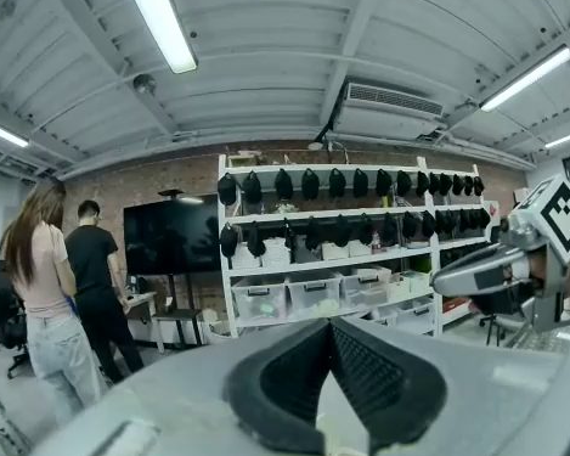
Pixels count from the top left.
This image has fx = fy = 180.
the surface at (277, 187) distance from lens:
1.44 m
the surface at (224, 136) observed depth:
2.12 m
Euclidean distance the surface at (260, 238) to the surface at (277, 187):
0.42 m
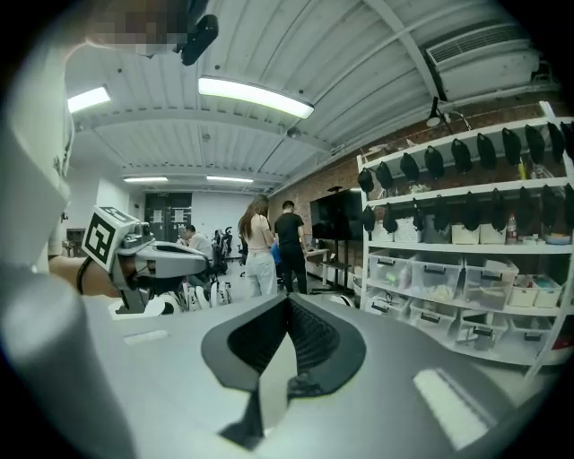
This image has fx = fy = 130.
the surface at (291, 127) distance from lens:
1.58 m
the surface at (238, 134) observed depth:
2.12 m
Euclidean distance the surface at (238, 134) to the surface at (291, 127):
1.16 m
